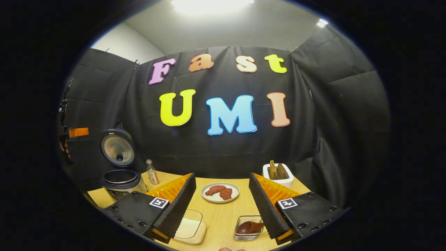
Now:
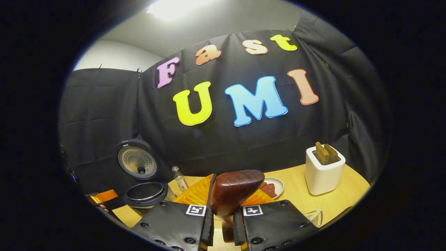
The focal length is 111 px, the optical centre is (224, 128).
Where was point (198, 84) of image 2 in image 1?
[185, 90]
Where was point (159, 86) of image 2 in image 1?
[150, 83]
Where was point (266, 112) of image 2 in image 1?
[237, 127]
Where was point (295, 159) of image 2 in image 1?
[255, 171]
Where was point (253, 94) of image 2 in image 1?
[230, 109]
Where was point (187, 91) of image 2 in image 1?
[173, 94]
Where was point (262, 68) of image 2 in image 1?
[245, 86]
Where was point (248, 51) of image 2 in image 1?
[238, 68]
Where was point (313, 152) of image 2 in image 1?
[268, 168]
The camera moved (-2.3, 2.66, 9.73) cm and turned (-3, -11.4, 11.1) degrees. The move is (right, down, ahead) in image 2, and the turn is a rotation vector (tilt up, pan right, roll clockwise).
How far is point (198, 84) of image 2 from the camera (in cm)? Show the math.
In image 1: (185, 90)
Lens distortion: too large to triangulate
Estimated depth ≈ 74.7 cm
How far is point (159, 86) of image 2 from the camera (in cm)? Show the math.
In image 1: (150, 83)
Lens distortion: too large to triangulate
Estimated depth ≈ 83.4 cm
